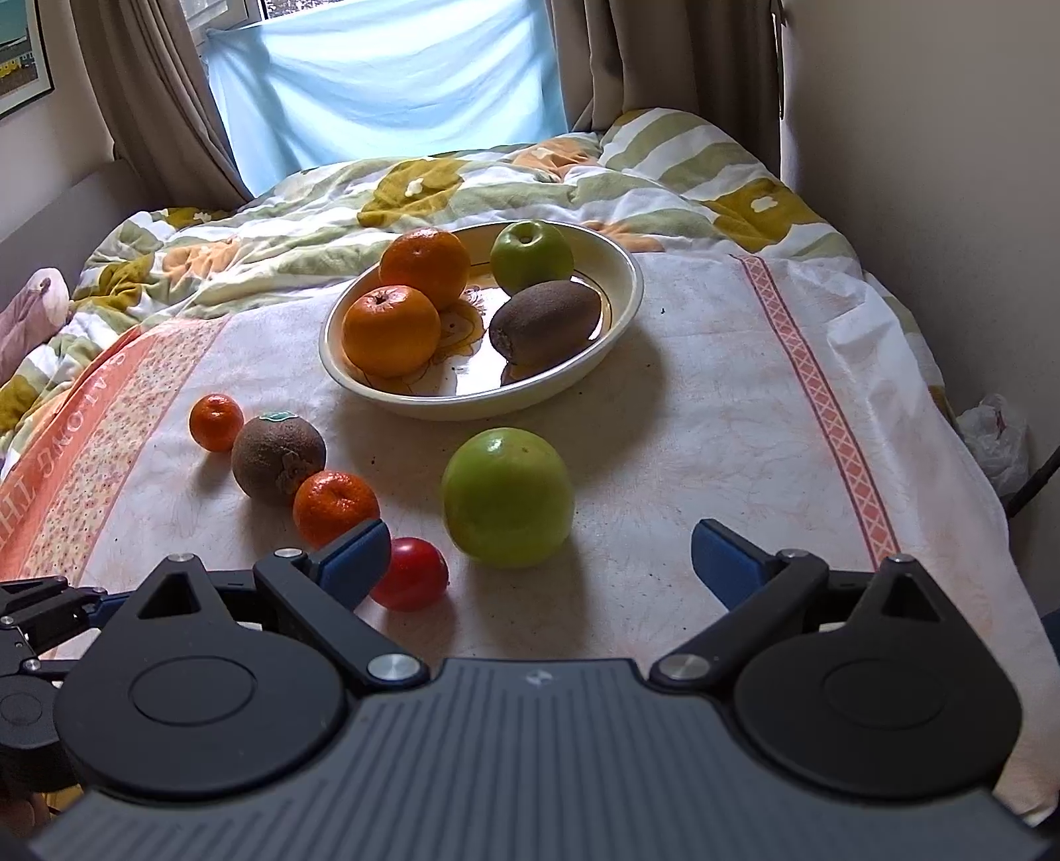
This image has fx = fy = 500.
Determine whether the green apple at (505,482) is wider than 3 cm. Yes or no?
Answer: Yes
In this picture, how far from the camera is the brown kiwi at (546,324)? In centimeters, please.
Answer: The brown kiwi at (546,324) sits about 25.2 cm away.
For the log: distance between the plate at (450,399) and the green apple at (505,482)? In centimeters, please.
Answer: 6.7 cm or so.
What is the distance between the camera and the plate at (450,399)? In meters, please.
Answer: Depth: 0.227 m.
